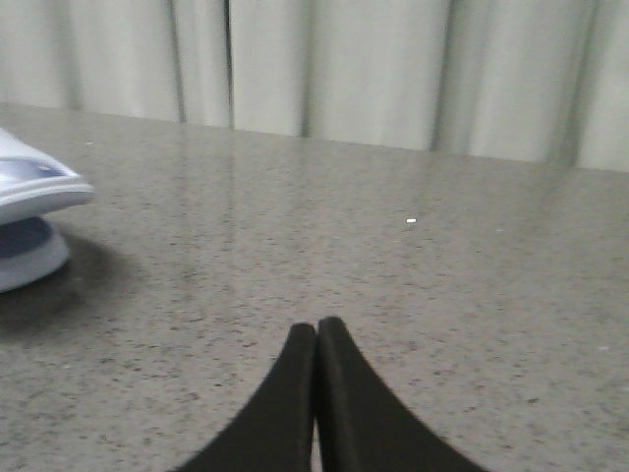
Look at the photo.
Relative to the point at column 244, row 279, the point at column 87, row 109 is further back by 38.1 centimeters.
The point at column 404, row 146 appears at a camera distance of 60.7 centimeters.
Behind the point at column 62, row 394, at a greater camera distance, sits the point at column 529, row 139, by 33.4 centimeters.
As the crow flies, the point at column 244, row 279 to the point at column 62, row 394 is 12.6 centimeters.
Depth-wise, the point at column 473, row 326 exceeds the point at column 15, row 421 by 7.4 centimeters.
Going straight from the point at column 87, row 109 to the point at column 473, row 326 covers 64.0 centimeters.
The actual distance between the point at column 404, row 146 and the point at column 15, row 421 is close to 49.8 centimeters.
